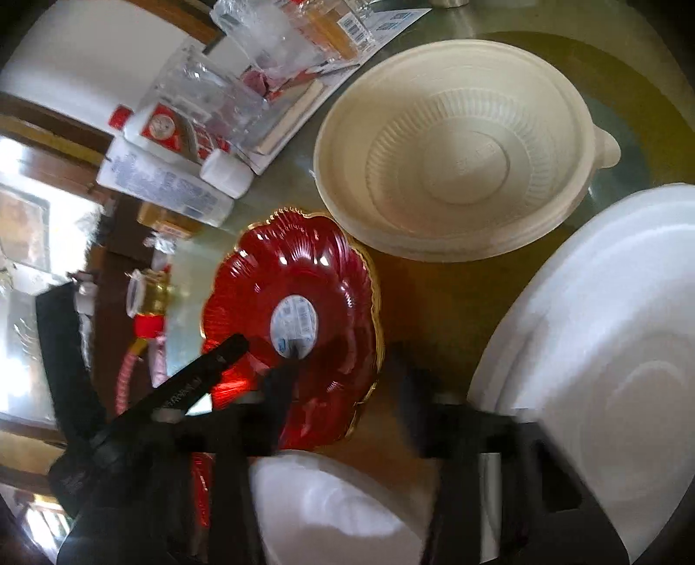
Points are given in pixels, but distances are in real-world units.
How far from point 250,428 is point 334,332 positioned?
0.090m

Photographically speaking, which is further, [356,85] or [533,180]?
[356,85]

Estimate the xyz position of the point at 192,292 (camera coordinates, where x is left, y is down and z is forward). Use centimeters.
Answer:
(21.1, 1.1, 33.2)

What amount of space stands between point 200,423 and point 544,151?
0.192 metres

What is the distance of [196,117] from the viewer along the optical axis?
245 mm

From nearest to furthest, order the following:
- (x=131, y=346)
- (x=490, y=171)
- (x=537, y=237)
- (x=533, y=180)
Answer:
(x=537, y=237)
(x=533, y=180)
(x=490, y=171)
(x=131, y=346)

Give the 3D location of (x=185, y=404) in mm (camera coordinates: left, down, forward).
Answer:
(71, 54, 97)

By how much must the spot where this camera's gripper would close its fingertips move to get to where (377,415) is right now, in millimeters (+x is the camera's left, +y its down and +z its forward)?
(-20, 46, 25)

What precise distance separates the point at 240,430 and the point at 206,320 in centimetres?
15.6

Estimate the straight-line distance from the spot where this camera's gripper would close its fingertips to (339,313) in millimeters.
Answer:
32

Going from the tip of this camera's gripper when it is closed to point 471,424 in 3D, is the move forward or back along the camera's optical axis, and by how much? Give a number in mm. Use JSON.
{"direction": "back", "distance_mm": 65}

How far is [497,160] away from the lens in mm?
129

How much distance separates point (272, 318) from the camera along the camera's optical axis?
0.622 ft

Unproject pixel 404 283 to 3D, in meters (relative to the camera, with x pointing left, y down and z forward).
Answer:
(-0.036, 0.000, 0.155)

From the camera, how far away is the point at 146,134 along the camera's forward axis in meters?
0.196

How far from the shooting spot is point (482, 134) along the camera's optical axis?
132 mm

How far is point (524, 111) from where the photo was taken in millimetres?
102

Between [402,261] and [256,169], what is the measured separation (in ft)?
0.631

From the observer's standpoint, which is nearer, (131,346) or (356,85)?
(356,85)

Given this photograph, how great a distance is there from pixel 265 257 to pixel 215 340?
0.080m

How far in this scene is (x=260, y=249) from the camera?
0.600 feet

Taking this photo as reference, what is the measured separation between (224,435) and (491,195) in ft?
0.538

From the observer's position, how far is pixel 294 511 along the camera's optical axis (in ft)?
0.424

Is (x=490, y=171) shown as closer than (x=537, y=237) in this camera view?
No

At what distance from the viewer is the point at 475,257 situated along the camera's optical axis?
0.089 metres

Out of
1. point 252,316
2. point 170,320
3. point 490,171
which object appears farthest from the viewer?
point 170,320

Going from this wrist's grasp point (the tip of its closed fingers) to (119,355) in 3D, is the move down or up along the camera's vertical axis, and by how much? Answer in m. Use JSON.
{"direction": "down", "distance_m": 0.254}
